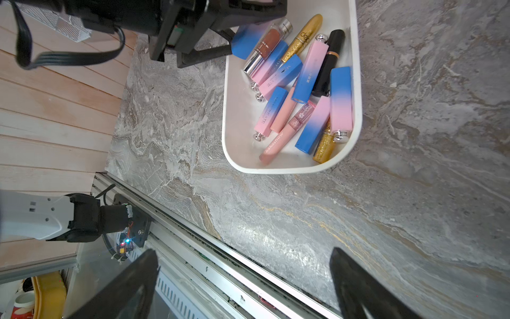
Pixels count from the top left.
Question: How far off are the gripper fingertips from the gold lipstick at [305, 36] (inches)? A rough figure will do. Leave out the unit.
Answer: 11

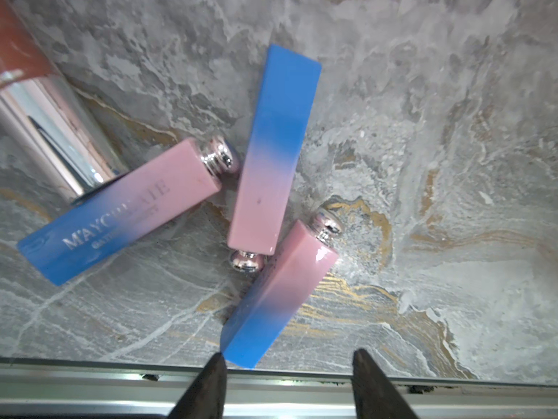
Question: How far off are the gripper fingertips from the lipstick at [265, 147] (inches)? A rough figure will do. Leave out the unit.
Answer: 3

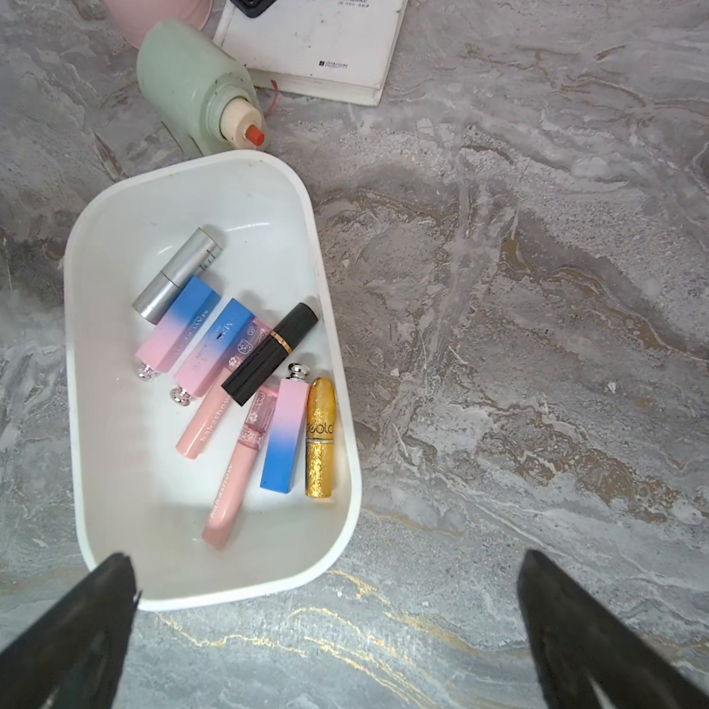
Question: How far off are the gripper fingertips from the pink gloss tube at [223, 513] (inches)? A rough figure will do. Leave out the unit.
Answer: 8

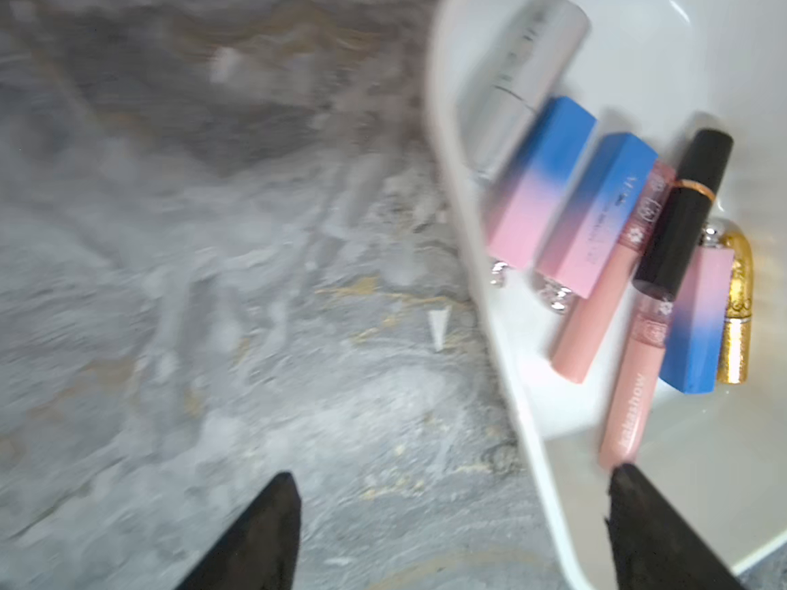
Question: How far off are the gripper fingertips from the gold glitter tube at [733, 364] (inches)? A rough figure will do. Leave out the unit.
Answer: 8

